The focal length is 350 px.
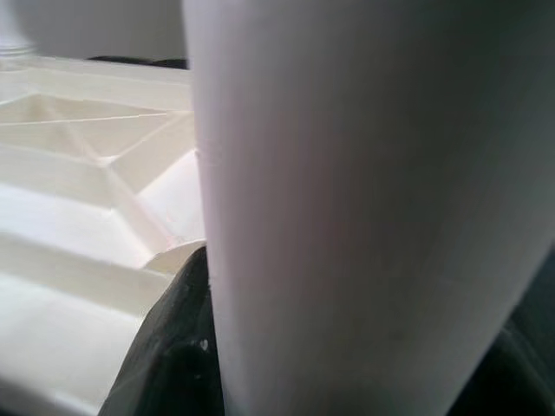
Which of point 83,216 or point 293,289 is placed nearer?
point 293,289

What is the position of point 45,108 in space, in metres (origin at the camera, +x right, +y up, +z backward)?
(-0.213, 0.087, -0.315)

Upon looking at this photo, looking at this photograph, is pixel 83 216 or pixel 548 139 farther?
pixel 83 216

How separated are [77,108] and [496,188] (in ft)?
1.146

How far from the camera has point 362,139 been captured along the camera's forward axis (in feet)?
0.158

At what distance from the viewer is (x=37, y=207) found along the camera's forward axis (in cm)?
20.5

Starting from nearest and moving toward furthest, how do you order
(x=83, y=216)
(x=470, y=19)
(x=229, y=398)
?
(x=470, y=19) → (x=229, y=398) → (x=83, y=216)

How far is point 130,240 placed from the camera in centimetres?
17.9

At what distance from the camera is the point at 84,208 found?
20.7cm

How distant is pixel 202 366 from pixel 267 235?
2.6 centimetres

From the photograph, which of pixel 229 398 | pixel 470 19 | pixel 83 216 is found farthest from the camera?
pixel 83 216

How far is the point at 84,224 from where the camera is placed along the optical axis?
193mm

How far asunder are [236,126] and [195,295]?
1.32 inches

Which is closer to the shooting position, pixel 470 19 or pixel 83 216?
pixel 470 19

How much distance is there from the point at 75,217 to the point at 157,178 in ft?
0.193

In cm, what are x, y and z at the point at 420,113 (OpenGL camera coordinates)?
(1.8, 1.2, -4.6)

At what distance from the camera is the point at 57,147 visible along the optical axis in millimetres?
266

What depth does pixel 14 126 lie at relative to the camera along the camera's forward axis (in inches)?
11.25

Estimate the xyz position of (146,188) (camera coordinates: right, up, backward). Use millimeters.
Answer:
(-86, 10, -226)

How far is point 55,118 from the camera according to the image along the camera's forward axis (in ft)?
0.991

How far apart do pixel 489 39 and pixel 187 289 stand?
62 mm

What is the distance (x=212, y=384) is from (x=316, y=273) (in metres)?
0.028

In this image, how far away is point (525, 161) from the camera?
0.049 m
